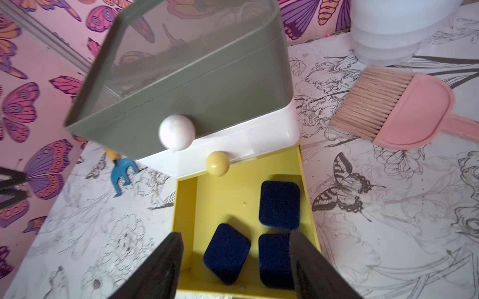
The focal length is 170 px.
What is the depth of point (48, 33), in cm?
53.5
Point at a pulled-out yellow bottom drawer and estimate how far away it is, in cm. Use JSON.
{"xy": [222, 199], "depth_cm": 29.7}
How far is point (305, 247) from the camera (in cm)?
7.9
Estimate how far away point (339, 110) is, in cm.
26.9
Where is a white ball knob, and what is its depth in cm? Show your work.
Location: (177, 131)
Edges: (158, 133), (195, 133)
Span in the image = 195 - 158 = 37 px
Actual span ≈ 2.9 cm
Distance from the camera = focal length · actual span / span in the image = 170 · 2.9 / 37 = 13.3 cm
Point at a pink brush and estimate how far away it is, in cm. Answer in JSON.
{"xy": [404, 111], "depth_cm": 23.4}
